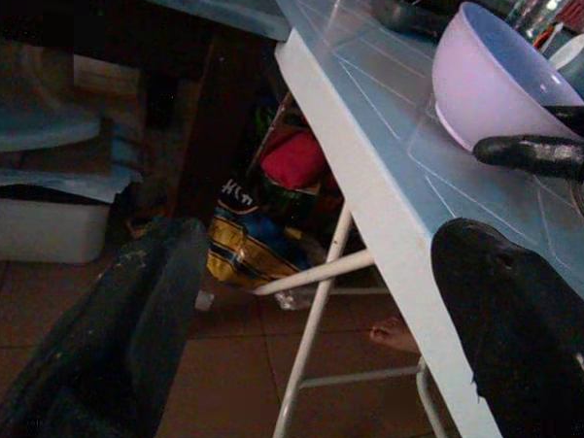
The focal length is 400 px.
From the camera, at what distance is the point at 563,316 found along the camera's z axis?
0.202ft

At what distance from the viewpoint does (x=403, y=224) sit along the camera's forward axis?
8.85 inches

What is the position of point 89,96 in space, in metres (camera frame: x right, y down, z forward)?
(-0.438, -0.266, 0.856)

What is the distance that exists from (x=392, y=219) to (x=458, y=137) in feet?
0.346

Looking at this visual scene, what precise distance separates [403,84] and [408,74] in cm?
4.3

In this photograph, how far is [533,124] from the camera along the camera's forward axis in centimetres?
24.3

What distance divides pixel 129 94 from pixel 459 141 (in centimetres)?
82.2

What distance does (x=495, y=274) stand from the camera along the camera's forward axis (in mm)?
73

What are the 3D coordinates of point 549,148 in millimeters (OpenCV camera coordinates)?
(145, -40, 220)

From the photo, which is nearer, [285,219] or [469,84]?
[469,84]

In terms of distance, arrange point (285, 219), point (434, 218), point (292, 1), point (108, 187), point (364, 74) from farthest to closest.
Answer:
point (285, 219), point (108, 187), point (292, 1), point (364, 74), point (434, 218)

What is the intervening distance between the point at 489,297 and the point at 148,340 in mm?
62

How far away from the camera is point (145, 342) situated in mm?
63

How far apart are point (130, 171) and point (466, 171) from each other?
702 mm

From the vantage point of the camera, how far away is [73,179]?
2.459 ft

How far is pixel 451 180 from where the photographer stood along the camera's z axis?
0.862ft

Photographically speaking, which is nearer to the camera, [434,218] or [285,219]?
[434,218]

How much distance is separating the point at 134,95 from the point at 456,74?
2.705 feet

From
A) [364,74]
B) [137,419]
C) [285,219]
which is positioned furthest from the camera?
[285,219]

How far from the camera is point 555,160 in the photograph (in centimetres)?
21.8

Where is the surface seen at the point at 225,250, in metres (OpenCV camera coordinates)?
(-0.146, 0.069, 0.878)

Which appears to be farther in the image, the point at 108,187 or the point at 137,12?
the point at 108,187

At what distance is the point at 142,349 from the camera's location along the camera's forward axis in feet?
0.205
